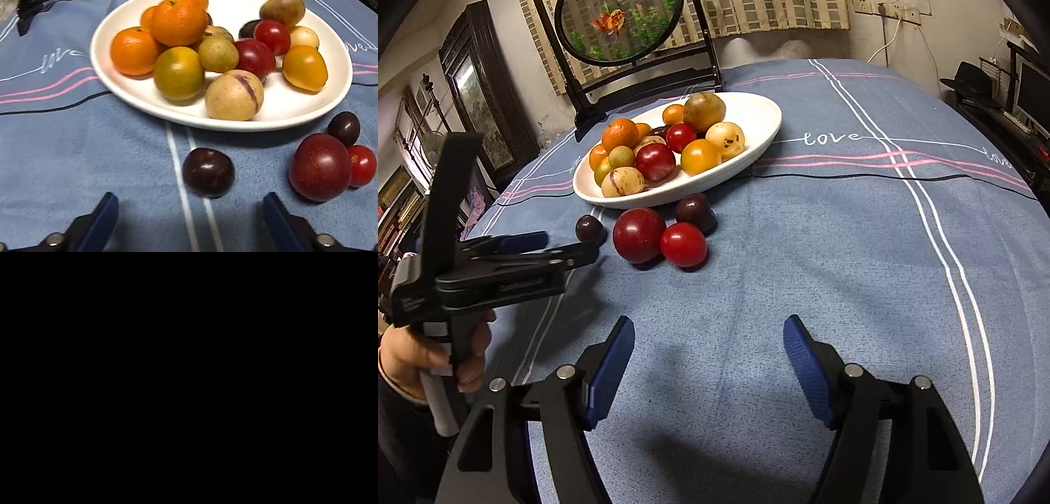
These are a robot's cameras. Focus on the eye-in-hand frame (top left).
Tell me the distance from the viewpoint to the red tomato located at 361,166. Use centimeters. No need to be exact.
About 11cm.
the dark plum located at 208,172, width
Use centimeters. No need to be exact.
About 3cm.
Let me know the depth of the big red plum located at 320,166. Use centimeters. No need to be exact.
About 11cm.
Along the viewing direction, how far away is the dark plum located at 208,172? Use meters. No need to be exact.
About 0.12m.
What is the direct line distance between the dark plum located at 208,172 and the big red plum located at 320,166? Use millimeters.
About 64mm.
